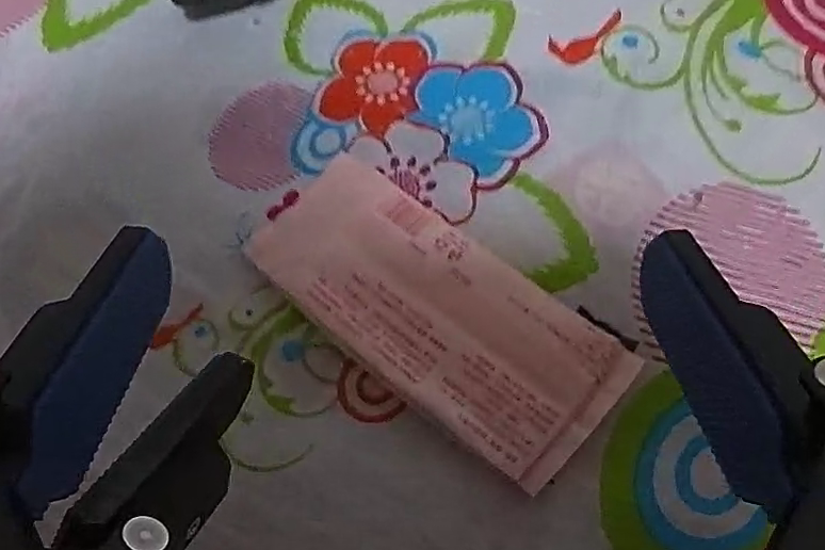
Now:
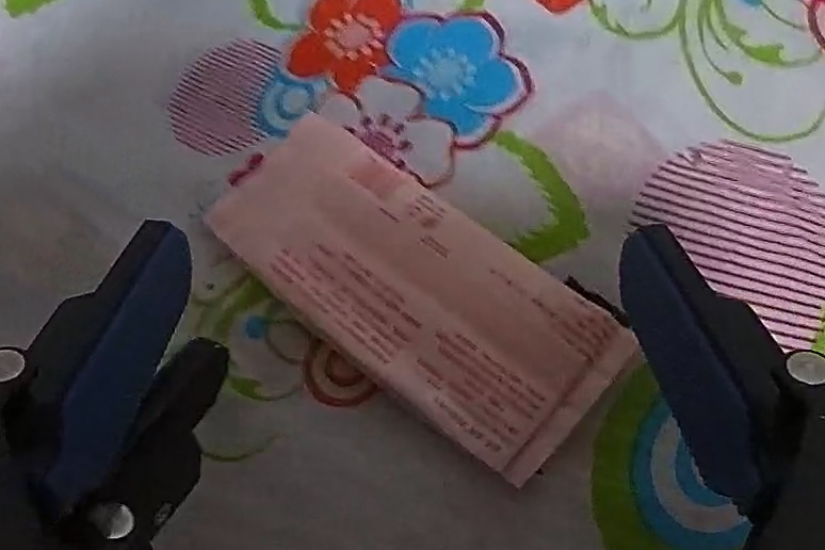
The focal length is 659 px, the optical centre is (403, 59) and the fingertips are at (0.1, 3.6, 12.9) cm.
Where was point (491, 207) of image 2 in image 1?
[509, 243]
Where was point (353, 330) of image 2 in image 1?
[385, 353]
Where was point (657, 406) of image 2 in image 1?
[659, 423]
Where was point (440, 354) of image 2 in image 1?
[464, 374]
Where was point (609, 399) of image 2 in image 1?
[614, 416]
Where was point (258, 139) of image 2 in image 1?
[293, 176]
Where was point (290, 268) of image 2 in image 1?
[326, 296]
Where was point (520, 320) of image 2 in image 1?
[537, 344]
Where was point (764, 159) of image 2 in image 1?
[761, 200]
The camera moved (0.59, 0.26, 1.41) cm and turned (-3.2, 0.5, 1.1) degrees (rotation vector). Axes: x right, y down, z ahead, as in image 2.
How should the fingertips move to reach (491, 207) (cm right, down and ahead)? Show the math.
Match in image 1: (509, 243)
Lens distortion: too large to triangulate
Estimated depth: about 14.7 cm
Right of the camera = (x - centre x) * depth / focal length = (491 - 403) * 14.7 / 659 = 2.0 cm
Down from the camera = (y - centre y) * depth / focal length = (207 - 59) * 14.7 / 659 = 3.3 cm
From the fingertips = (right, down, depth) - fingertips = (2.0, 3.3, 14.7) - (0.1, 3.6, 12.9) = (1.9, -0.3, 1.8) cm
Between the fingers? no
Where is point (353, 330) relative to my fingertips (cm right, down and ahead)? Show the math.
Match in image 1: (385, 353)
Lens distortion: too large to triangulate
Estimated depth: about 12.2 cm
Right of the camera: about -1.0 cm
Down from the camera: about 5.4 cm
From the fingertips = (right, down, depth) - fingertips = (-1.0, 5.4, 12.2) - (0.1, 3.6, 12.9) = (-1.1, 1.8, -0.7) cm
Between the fingers? maybe
